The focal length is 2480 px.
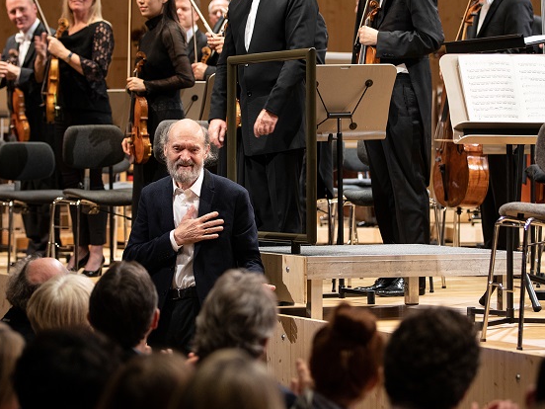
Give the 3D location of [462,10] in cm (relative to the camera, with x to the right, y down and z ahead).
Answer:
(205, -209, 2678)

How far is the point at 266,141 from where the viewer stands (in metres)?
10.8

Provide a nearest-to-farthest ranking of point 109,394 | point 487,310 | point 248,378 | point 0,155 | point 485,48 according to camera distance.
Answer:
point 248,378, point 109,394, point 487,310, point 485,48, point 0,155

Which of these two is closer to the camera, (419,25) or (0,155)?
(419,25)

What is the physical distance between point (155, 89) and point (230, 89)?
8.40 feet

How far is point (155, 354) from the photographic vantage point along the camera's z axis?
4.52 m

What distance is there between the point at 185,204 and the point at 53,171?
5659mm

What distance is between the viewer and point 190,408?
11.7 ft

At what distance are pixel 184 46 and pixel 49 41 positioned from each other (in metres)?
1.12

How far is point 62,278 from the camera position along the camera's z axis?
722cm

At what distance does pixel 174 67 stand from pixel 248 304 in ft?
25.3

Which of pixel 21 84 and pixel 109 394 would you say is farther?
pixel 21 84

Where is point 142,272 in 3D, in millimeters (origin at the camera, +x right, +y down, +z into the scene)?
(-362, 189, 6920)

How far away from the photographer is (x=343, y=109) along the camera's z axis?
11.7 meters

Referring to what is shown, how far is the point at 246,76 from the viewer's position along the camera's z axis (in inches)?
437

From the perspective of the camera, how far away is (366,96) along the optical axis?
11.6 m

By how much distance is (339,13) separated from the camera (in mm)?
26790

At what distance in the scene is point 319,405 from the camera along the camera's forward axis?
5.16m

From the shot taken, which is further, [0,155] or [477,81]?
[0,155]

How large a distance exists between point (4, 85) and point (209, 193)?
7661 millimetres

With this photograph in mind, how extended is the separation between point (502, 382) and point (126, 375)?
4.69 metres

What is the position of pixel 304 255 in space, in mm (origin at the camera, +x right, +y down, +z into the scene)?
(136, 215, 10506)

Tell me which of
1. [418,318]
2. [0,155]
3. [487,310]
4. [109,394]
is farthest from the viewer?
[0,155]
